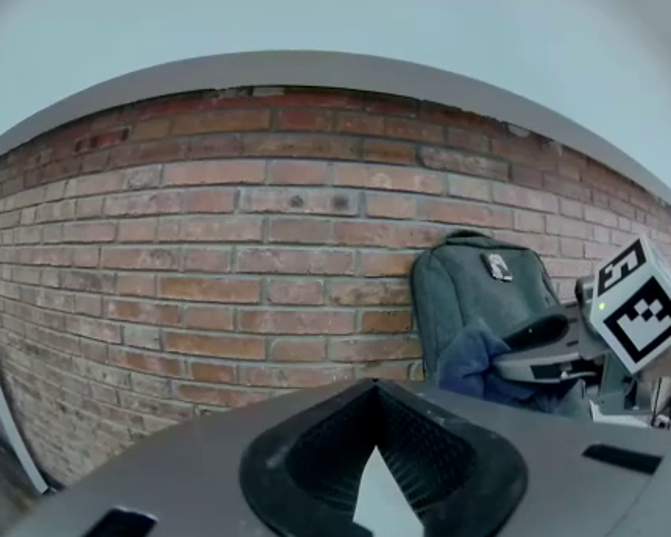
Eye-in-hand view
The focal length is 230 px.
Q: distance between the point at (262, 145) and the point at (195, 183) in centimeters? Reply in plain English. A straight line from the point at (262, 145) to the point at (195, 183) would be 15.6 cm long.
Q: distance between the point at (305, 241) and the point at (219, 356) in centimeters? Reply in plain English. A straight line from the point at (305, 241) to the point at (219, 356) would be 29.7 cm long.
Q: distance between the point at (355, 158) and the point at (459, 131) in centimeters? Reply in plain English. A straight line from the point at (355, 158) to the point at (459, 131) would be 25.4 cm long.
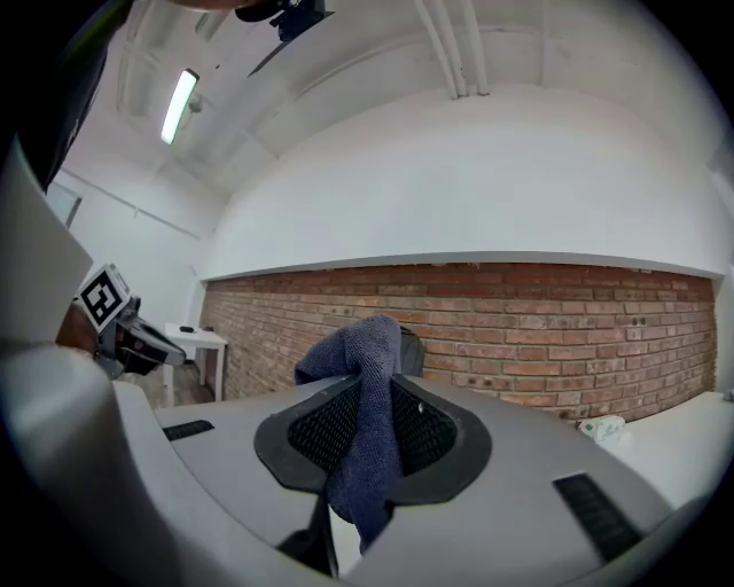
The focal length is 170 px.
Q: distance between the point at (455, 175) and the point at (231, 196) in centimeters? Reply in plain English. A straight line from the point at (455, 175) to the point at (231, 196) would be 388.9 cm long.
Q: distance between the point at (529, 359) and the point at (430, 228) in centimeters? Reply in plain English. A straight line from the point at (529, 359) to the point at (430, 228) would be 61.1 cm long.
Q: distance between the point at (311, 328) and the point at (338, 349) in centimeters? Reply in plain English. A straight line from the point at (311, 328) to the point at (338, 349) would be 92.0 cm long.
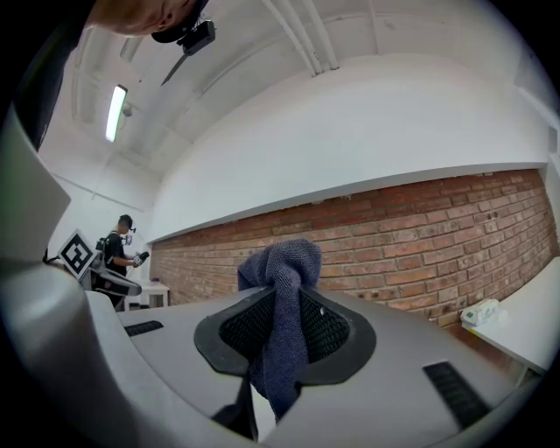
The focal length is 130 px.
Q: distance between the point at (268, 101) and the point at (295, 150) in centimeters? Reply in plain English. A straight line from the point at (268, 101) to the point at (295, 150) would be 83.3 cm long.
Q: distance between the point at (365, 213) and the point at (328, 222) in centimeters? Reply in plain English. A straight line from the point at (365, 213) to the point at (328, 222) would be 17.9 cm long.
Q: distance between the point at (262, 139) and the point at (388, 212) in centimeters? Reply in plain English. A straight line from the point at (262, 139) to the point at (388, 212) would be 85.2 cm long.
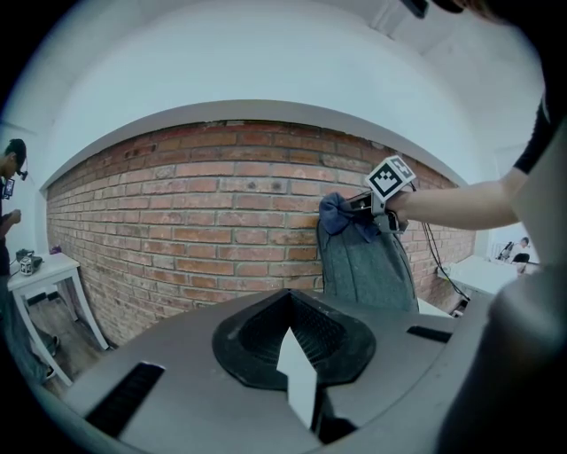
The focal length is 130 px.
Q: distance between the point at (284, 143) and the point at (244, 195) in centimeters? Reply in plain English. A straight line from the point at (284, 143) to the point at (244, 195) would be 23.8 cm long.
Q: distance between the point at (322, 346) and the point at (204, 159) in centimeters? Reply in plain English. A straight line from the point at (322, 346) to the point at (204, 159) would be 55.8 cm long.
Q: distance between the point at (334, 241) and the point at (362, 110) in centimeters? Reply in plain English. A straight line from the point at (334, 241) to the point at (362, 110) would be 43.0 cm long.
